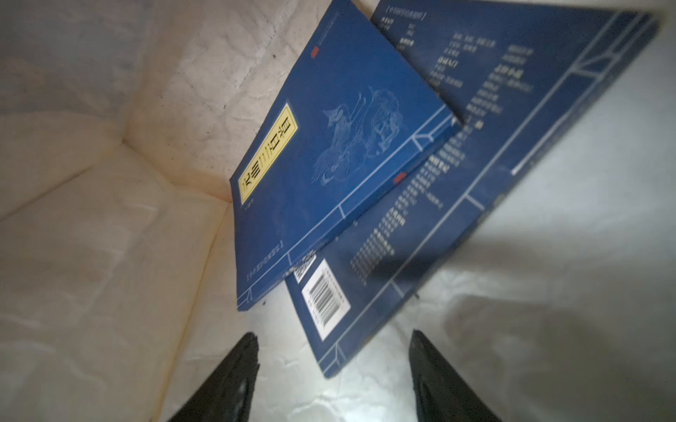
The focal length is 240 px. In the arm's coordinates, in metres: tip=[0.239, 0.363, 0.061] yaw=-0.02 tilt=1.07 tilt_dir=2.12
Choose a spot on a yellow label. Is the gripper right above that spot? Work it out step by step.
Yellow label: pixel (282, 130)
Spot straight below the gripper: (390, 337)
Offset right in the image ~ -0.074 m
Offset up in the image ~ 0.144 m
Image right, in the arm's axes = (cos(yaw), sin(yaw)) = (cos(-0.02), sin(-0.02)) = (1.000, -0.020)
Image up, in the arm's axes = (-sin(yaw), cos(yaw)) = (0.020, 1.000)
Move = offset right * image right + offset up * image up = -0.074 * (1.000, -0.020) + 0.144 * (0.020, 1.000) = (-0.071, 0.145) m
Target = tip + move = (0.239, 0.363) + (-0.071, 0.145) = (0.168, 0.508) m
Distance to move = sqrt((-0.071)**2 + 0.145**2) = 0.161 m
Lined up (within 0.02 m)? 0.161 >= 0.02, so no
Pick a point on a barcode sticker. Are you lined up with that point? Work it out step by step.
Barcode sticker: pixel (325, 298)
Spot straight below the gripper: (390, 337)
Offset right in the image ~ -0.040 m
Offset up in the image ~ 0.018 m
Image right, in the arm's axes = (cos(yaw), sin(yaw)) = (cos(-0.02), sin(-0.02)) = (1.000, -0.020)
Image up, in the arm's axes = (-sin(yaw), cos(yaw)) = (0.020, 1.000)
Move = offset right * image right + offset up * image up = -0.040 * (1.000, -0.020) + 0.018 * (0.020, 1.000) = (-0.040, 0.019) m
Target = tip + move = (0.239, 0.363) + (-0.040, 0.019) = (0.199, 0.382) m
Distance to move = sqrt((-0.040)**2 + 0.019**2) = 0.044 m
Lined up (within 0.02 m)? 0.044 >= 0.02, so no
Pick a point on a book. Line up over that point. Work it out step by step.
Book: pixel (519, 65)
Spot straight below the gripper: (390, 337)
Offset right in the image ~ 0.079 m
Offset up in the image ~ 0.100 m
Image right, in the arm's axes = (cos(yaw), sin(yaw)) = (cos(-0.02), sin(-0.02)) = (1.000, -0.020)
Image up, in the arm's axes = (-sin(yaw), cos(yaw)) = (0.020, 1.000)
Move = offset right * image right + offset up * image up = 0.079 * (1.000, -0.020) + 0.100 * (0.020, 1.000) = (0.081, 0.098) m
Target = tip + move = (0.239, 0.363) + (0.081, 0.098) = (0.320, 0.461) m
Distance to move = sqrt(0.081**2 + 0.098**2) = 0.127 m
Lined up before the move (within 0.02 m)? 0.127 >= 0.02, so no
